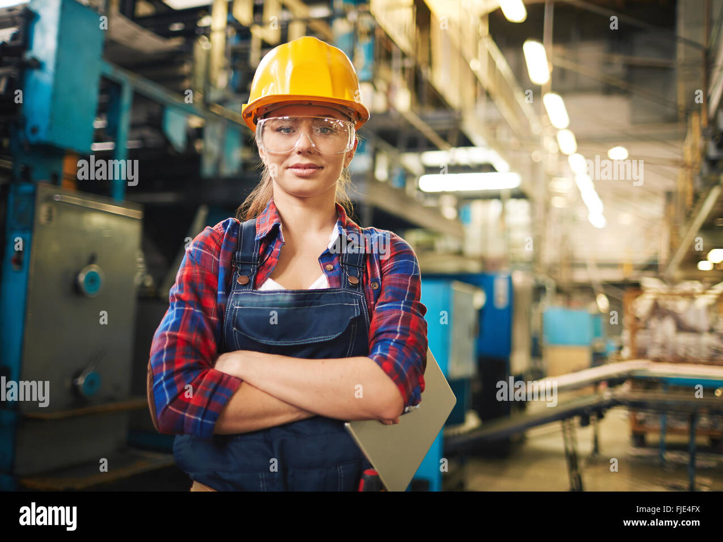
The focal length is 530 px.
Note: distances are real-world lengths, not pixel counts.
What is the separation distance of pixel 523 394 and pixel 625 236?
12136 mm

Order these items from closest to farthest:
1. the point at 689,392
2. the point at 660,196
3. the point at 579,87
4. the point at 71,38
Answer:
the point at 71,38, the point at 689,392, the point at 660,196, the point at 579,87

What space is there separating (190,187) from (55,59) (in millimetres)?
1814

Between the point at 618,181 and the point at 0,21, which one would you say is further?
the point at 618,181

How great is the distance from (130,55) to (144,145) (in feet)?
2.62

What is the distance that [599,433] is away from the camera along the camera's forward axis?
7.53 meters

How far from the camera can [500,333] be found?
632cm

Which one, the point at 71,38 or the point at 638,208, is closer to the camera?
the point at 71,38

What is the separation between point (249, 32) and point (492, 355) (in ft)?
14.6

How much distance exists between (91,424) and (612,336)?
14.7m

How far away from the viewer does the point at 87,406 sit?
3401mm

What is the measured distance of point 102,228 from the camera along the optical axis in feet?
11.5

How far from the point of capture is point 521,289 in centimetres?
699

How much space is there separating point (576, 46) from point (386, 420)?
17.9 meters

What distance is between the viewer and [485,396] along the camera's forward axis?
6.31m

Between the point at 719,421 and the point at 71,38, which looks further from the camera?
the point at 719,421

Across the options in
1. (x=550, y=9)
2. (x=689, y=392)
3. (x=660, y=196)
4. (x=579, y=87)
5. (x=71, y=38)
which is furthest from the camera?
(x=579, y=87)

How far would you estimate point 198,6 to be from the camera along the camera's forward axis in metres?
4.75

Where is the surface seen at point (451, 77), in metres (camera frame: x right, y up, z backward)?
(1.05, 2.26, -6.18)

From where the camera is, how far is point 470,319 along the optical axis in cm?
470

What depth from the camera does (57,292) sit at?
3.24 metres

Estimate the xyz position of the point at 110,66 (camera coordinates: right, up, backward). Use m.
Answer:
(-1.77, 1.44, -3.71)

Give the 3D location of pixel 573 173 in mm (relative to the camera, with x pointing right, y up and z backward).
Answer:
(4515, 2082, -11267)
